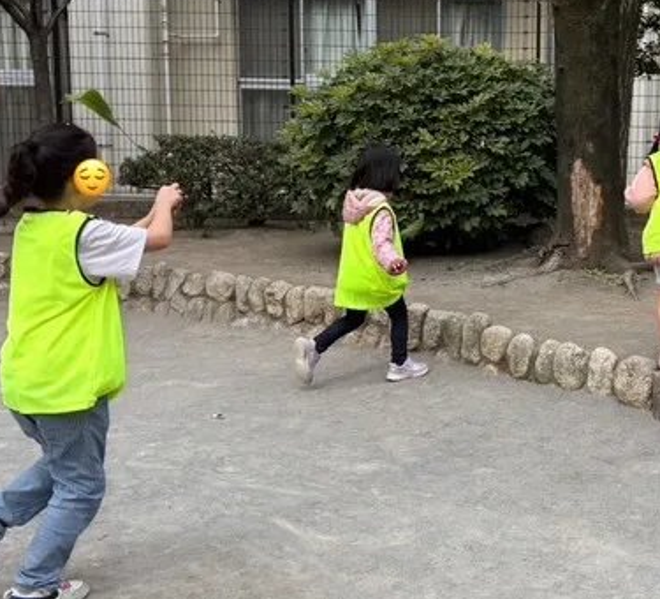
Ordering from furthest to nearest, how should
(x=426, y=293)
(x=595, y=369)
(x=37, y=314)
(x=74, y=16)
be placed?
1. (x=74, y=16)
2. (x=426, y=293)
3. (x=595, y=369)
4. (x=37, y=314)

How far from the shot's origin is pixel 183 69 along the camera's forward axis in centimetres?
1246

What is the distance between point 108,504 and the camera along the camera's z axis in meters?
4.65

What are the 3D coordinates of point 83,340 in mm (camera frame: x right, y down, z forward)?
(-774, 129, 3589)

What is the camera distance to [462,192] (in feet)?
28.0

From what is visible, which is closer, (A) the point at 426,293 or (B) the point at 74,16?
(A) the point at 426,293

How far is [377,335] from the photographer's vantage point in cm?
721

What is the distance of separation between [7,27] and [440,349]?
799 centimetres

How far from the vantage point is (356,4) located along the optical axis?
1235 centimetres

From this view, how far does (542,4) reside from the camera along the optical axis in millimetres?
11839

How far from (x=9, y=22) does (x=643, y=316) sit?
8512 mm

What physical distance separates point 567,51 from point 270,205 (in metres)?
3.66

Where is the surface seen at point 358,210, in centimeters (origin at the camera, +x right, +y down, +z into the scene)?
(15, -48, 616)

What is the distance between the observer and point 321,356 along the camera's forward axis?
6.73 metres

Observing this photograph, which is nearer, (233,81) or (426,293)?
(426,293)

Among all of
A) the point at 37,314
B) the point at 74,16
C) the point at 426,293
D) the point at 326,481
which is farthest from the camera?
the point at 74,16

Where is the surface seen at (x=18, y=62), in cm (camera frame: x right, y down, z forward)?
(-349, -266, 1274)

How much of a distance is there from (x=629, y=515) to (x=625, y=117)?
5119 millimetres

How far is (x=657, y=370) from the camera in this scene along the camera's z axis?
5616mm

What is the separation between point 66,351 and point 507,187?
5651 millimetres

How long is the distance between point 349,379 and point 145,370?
4.13 feet

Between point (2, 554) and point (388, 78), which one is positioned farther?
point (388, 78)

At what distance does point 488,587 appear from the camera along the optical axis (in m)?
3.80
